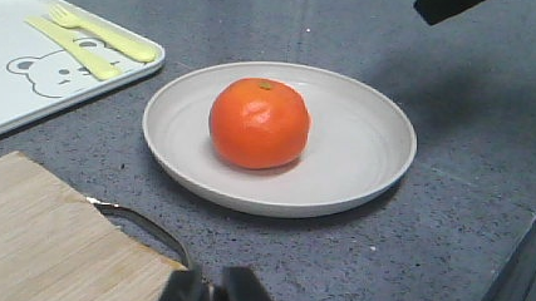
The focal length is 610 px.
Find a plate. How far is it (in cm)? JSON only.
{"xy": [358, 152], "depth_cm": 46.9}
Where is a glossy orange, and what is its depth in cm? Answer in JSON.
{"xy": [257, 114], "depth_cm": 41.8}
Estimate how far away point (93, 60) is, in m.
0.571
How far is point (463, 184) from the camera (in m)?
0.445
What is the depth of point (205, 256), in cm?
37.4
